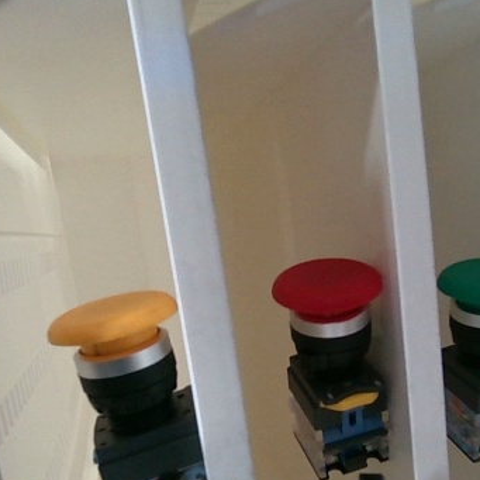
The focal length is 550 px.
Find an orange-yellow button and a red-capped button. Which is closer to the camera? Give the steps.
Orange-yellow button: at (113, 325), depth ≈ 15.7 cm
Red-capped button: at (325, 290), depth ≈ 18.5 cm
Depths: 15.7 < 18.5
Answer: orange-yellow button
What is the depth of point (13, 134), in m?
0.279
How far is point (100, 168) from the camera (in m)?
0.430
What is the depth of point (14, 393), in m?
0.203
